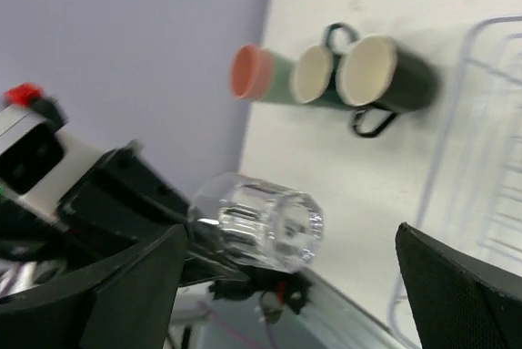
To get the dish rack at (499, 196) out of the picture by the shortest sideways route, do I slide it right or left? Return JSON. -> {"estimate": "right"}
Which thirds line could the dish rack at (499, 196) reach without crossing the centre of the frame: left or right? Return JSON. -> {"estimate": "right"}
